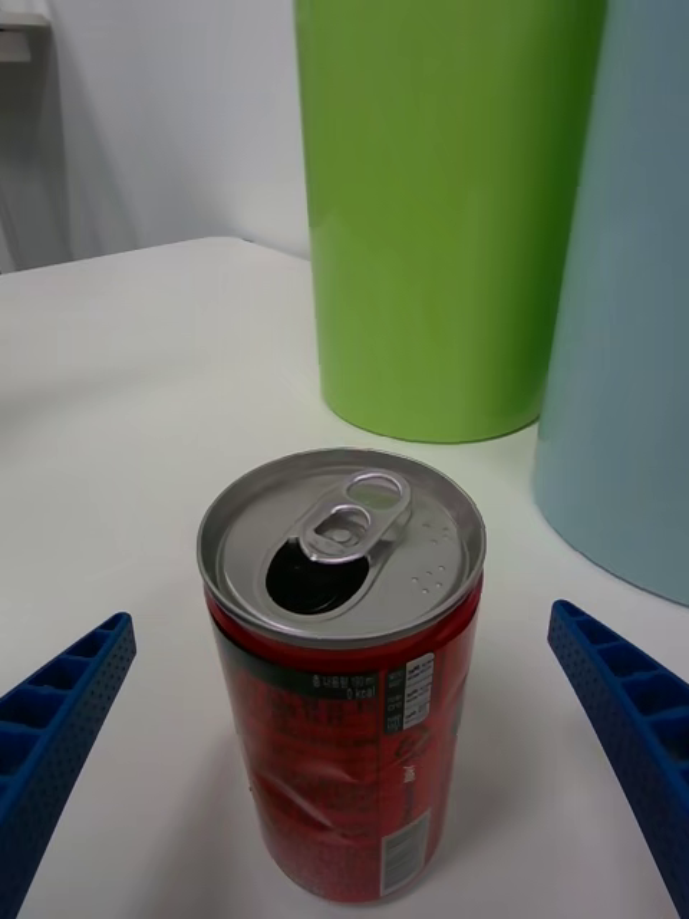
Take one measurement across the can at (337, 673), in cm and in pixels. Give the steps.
True span ≈ 4.6 cm
Edge pixels: (220, 656), (462, 693)
Apparent span = √((462 − 220)² + (693 − 656)²) = 245 px
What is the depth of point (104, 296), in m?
0.584
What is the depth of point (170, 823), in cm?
15.7
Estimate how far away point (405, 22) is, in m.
0.216
